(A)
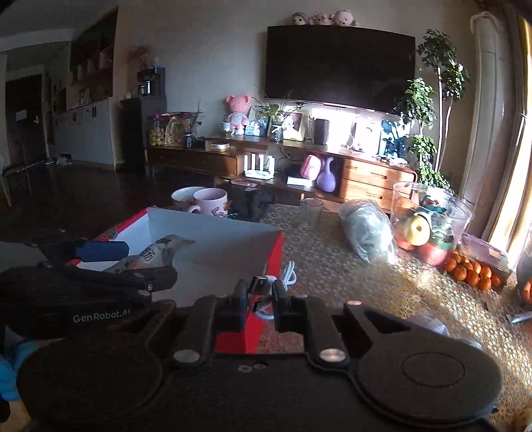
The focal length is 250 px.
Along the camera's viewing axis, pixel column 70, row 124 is 113 inches out.
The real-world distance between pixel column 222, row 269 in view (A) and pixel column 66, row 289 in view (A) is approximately 15 inches.
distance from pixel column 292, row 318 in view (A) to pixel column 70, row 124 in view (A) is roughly 178 inches
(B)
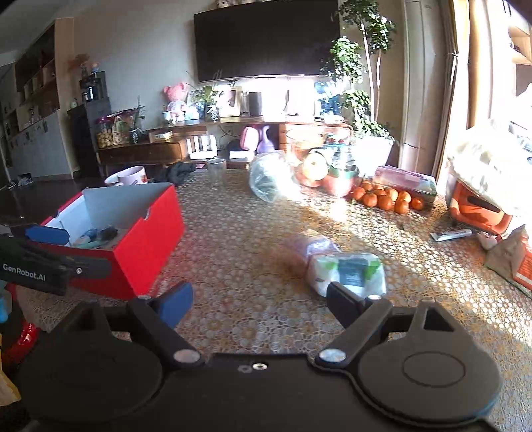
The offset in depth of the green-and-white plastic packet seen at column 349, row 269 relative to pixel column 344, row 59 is -38 inches.
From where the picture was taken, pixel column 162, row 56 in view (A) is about 82 inches away.
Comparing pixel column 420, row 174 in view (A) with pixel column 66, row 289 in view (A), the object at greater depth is pixel column 420, row 174 in view (A).
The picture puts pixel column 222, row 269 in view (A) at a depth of 18 inches.
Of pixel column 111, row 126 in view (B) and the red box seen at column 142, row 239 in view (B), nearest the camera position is the red box seen at column 142, row 239 in view (B).
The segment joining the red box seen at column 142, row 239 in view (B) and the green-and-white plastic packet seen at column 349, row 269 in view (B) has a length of 12 inches.
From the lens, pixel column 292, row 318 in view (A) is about 4 inches away.
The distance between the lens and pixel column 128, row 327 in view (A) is 3 inches.
